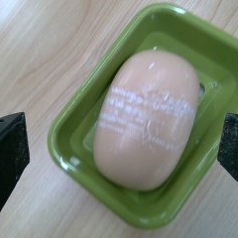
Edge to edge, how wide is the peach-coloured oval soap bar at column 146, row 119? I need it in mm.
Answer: 56
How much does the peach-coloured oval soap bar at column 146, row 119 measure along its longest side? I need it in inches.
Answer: 3.6
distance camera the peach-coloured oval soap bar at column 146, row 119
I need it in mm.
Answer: 127
